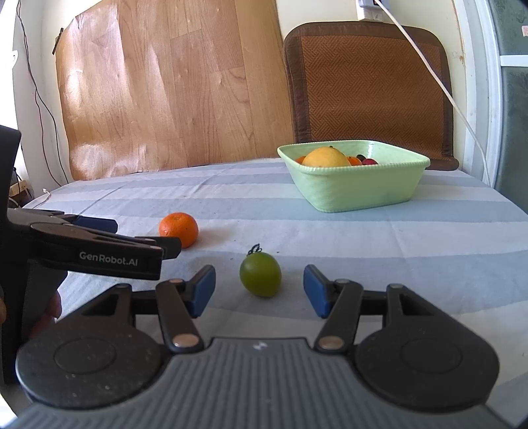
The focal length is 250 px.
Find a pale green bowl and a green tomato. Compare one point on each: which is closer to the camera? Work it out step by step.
Pale green bowl: at (332, 189), depth ≈ 23.9 cm
Green tomato: at (261, 276), depth ≈ 15.5 cm
Comparison: 15.5 < 23.9
Answer: green tomato
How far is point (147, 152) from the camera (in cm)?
61.4
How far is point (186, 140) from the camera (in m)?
0.581
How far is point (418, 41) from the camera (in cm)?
34.8
